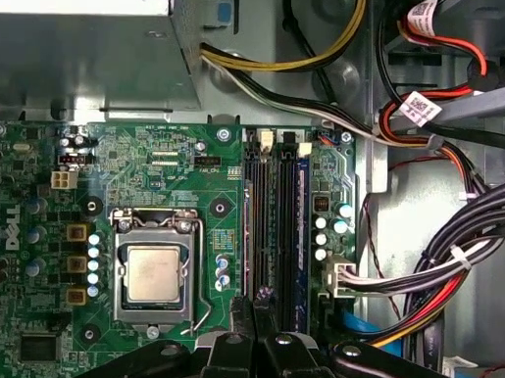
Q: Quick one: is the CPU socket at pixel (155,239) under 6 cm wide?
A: yes
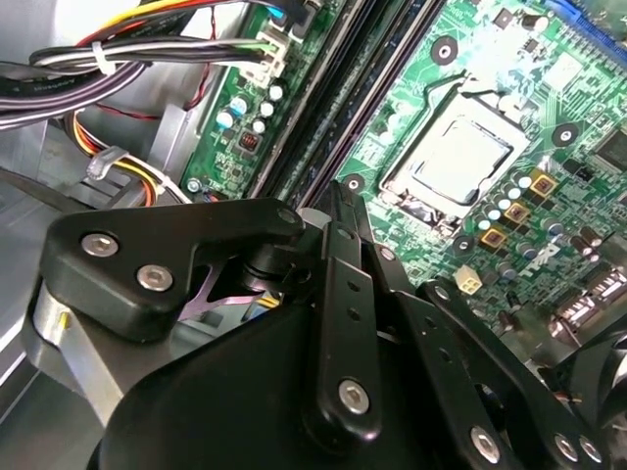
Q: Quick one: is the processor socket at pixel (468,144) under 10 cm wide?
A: yes
